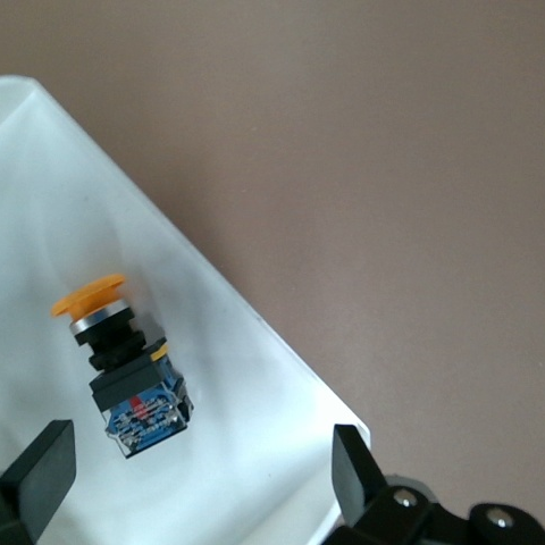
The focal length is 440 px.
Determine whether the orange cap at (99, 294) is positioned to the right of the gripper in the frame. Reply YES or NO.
NO.
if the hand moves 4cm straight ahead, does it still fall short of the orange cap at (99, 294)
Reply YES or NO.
YES.
